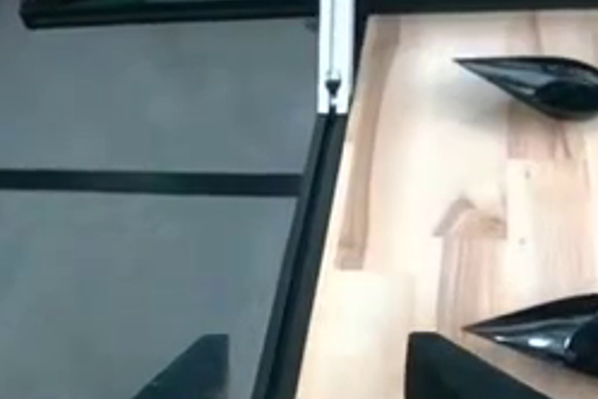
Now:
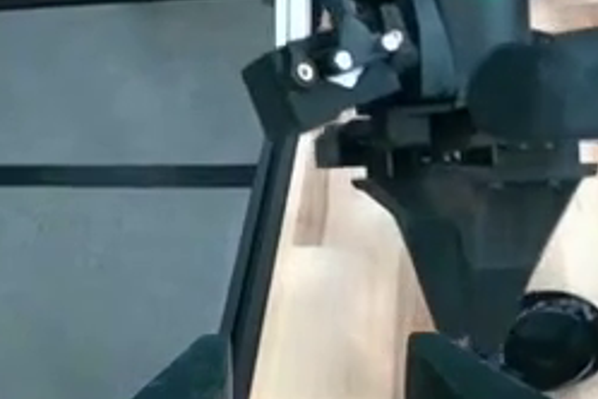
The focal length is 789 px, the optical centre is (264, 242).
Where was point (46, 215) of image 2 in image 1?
[79, 220]
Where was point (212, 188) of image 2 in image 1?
[243, 197]
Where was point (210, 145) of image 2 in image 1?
[241, 154]
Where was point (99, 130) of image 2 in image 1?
[133, 137]
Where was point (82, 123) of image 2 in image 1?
[116, 130]
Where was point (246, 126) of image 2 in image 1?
[277, 136]
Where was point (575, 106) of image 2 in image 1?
moved
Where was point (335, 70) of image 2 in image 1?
moved
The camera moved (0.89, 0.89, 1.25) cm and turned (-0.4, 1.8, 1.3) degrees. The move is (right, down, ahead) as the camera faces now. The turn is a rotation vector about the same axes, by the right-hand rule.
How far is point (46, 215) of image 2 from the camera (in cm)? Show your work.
Match in image 1: (79, 220)
Lens distortion: small
With the camera's turn undone = (79, 220) rotated by (0.4, -1.8, -1.3) degrees = (52, 219)
Parallax in x = 52 - 46 = 6 px, too small to triangulate
Estimated depth ~ 161.9 cm
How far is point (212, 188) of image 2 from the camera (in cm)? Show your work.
Match in image 1: (243, 197)
Lens distortion: small
With the camera's turn undone = (243, 197) rotated by (0.4, -1.8, -1.3) degrees = (217, 192)
Parallax in x = 217 - 212 = 5 px, too small to triangulate
Estimated depth ~ 159.5 cm
